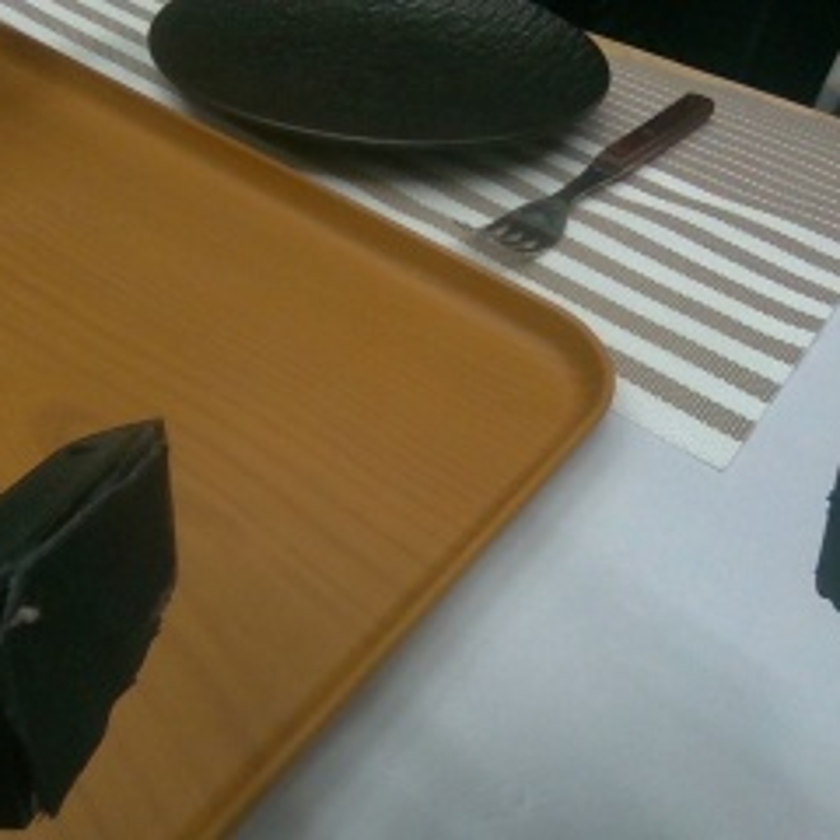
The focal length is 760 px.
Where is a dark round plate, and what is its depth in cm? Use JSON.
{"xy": [362, 71], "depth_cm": 35.7}
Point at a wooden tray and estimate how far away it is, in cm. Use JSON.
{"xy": [1, 267], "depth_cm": 24.1}
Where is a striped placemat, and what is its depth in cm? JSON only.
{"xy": [712, 253], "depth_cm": 28.9}
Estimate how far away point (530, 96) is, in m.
0.342
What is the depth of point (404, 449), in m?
0.203
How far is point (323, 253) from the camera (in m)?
0.261
